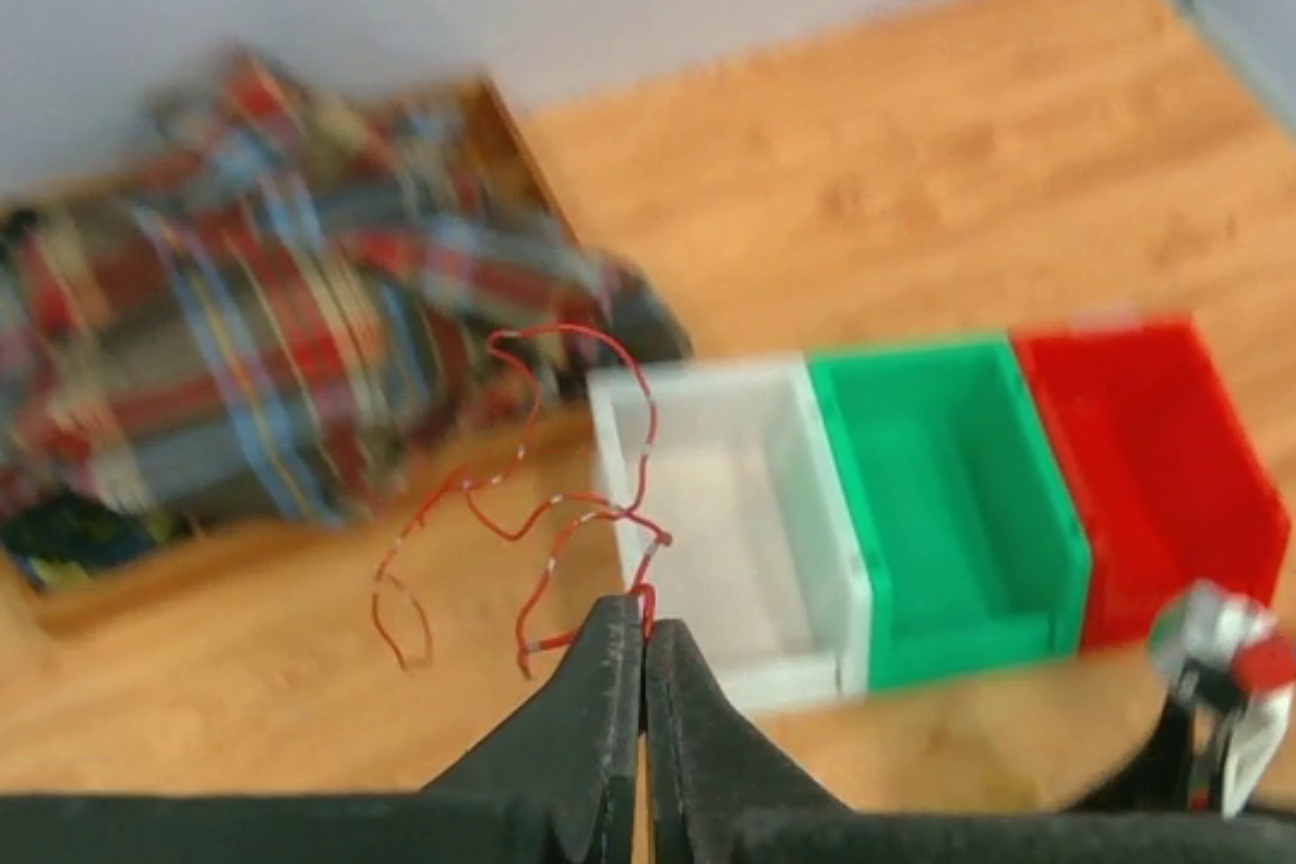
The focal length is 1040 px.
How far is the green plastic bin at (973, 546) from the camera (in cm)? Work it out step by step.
Actual size ≈ 18.0 cm
Edge pixels: (927, 347), (988, 667)
Size in the image = √((988 - 927)² + (667 - 347)²) = 326 px
Depth = focal length · actual size / size in the image = 1040 · 18.0 / 326 = 57.4 cm
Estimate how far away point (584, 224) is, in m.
0.697
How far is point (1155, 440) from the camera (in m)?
0.638
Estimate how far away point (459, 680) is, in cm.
56.0
